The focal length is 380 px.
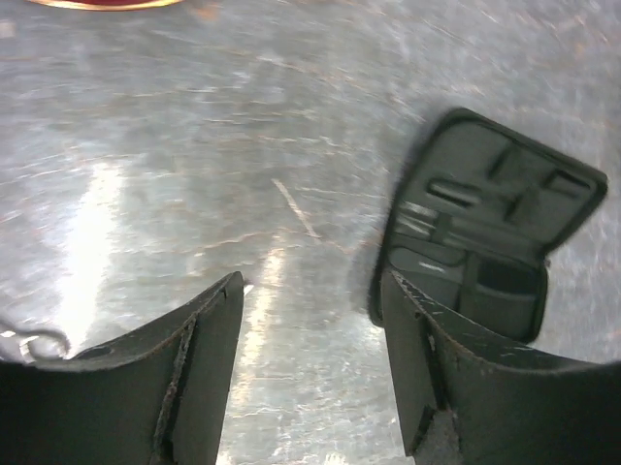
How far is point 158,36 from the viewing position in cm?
27.0

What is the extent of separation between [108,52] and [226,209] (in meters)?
0.137

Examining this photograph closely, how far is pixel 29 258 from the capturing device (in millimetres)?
266

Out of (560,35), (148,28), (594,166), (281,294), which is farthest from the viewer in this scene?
(594,166)

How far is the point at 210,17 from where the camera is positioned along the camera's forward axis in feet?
0.917

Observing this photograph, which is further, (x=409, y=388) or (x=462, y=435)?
(x=409, y=388)

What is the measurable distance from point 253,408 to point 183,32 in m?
0.318

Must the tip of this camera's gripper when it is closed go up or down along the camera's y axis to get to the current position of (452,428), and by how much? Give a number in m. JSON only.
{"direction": "down", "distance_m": 0.020}

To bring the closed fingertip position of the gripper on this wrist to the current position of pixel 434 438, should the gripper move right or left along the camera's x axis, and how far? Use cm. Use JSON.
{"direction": "right", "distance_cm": 2.9}

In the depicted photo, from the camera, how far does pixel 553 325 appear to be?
46.7 cm

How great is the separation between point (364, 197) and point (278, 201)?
0.263 ft

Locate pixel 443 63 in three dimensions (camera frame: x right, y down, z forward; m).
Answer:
(0.120, -0.160, 0.353)

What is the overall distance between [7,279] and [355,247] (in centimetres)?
27.0

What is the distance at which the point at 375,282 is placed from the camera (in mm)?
360

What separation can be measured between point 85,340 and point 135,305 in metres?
0.044

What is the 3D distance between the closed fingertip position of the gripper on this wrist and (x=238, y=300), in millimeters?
29

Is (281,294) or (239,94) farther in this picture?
(281,294)

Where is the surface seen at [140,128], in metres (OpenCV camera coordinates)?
(-0.129, -0.077, 0.276)

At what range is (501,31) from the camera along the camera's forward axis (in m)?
0.368

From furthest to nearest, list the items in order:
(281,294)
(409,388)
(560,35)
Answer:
(560,35) → (281,294) → (409,388)

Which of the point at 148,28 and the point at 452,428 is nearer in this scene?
the point at 452,428

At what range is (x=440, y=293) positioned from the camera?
37.9cm

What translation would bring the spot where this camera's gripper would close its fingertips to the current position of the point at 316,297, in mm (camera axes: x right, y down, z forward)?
(2, 40, 200)

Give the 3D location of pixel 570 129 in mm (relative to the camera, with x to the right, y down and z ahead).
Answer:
(285, -118, 421)

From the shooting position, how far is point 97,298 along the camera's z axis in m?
0.286

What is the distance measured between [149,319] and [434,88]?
0.322 m

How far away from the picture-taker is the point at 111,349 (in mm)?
77
